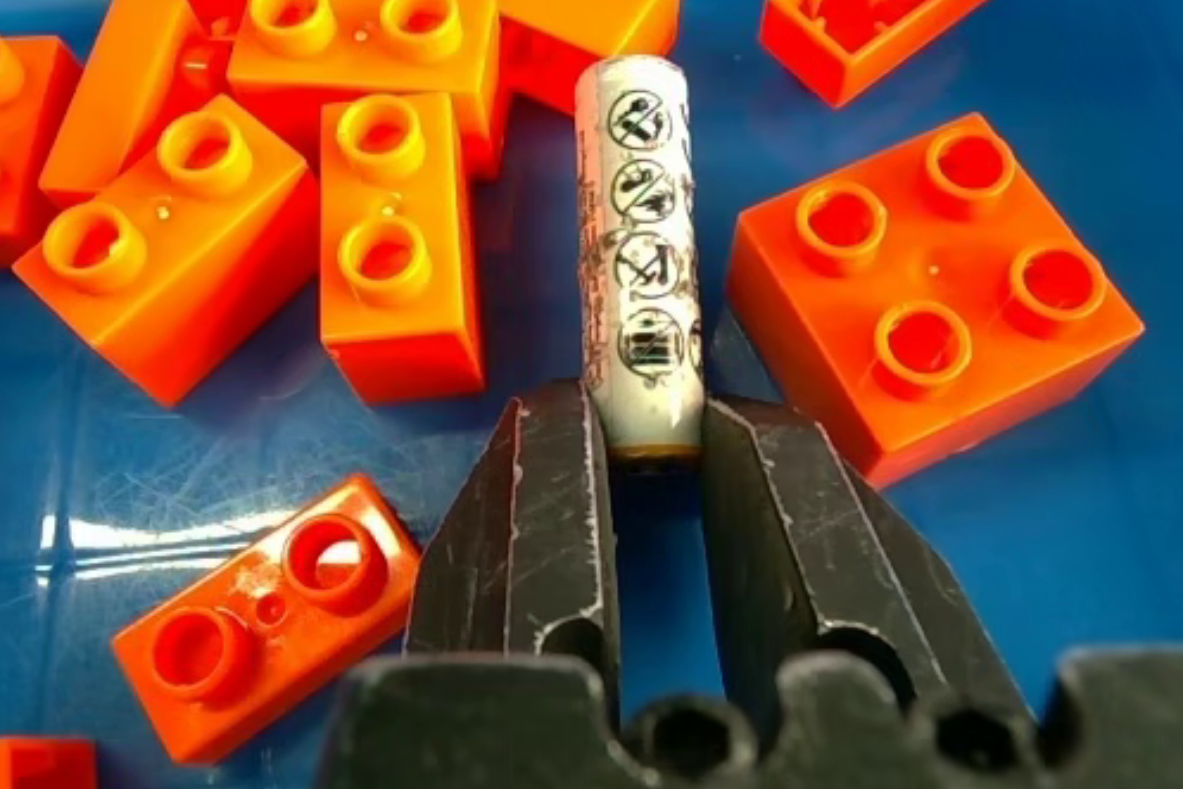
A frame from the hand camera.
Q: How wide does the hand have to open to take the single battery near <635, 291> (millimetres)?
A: About 13 millimetres across.
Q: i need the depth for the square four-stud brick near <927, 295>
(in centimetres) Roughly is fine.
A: About 9 centimetres.
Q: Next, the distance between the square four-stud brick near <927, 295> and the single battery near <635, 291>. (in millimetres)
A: 31 millimetres
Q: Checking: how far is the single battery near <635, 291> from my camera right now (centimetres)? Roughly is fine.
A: 11 centimetres.
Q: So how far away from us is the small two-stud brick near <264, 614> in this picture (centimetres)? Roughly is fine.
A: Roughly 9 centimetres.
